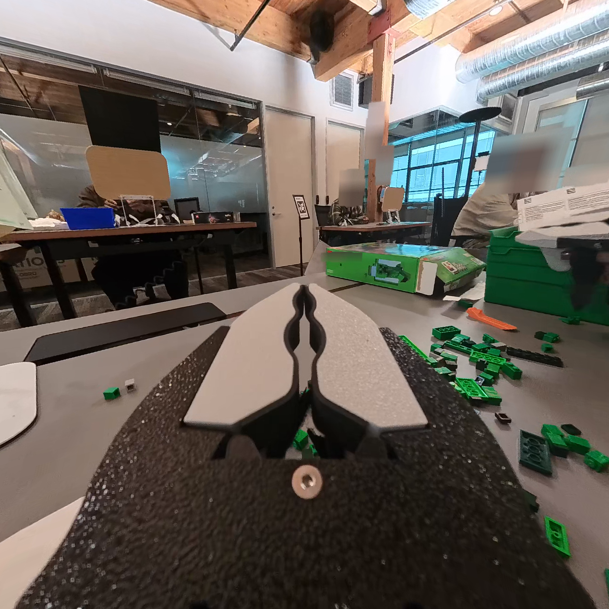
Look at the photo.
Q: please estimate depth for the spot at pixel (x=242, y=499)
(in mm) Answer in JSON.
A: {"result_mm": 47}
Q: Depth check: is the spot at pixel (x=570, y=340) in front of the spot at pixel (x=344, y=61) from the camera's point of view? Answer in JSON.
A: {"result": true}
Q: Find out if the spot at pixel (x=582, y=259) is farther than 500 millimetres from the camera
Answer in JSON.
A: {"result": false}
